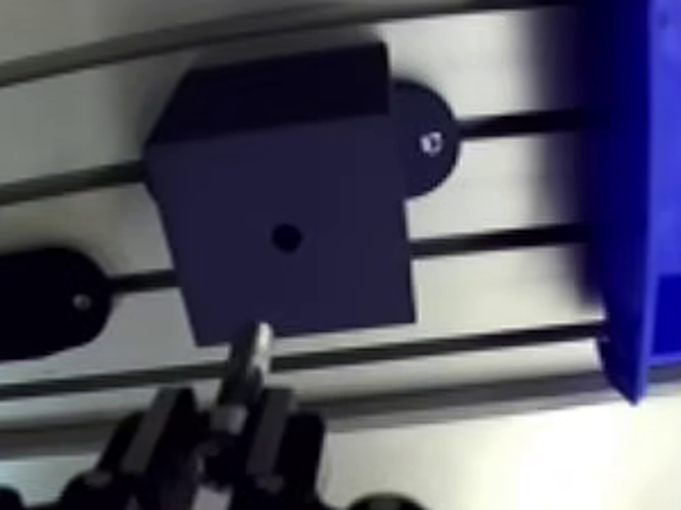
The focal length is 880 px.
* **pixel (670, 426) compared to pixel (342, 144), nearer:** pixel (342, 144)
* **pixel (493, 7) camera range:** 307 millimetres
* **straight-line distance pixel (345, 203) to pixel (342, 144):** 20 millimetres
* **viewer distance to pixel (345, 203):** 263 millimetres
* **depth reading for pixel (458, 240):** 357 millimetres
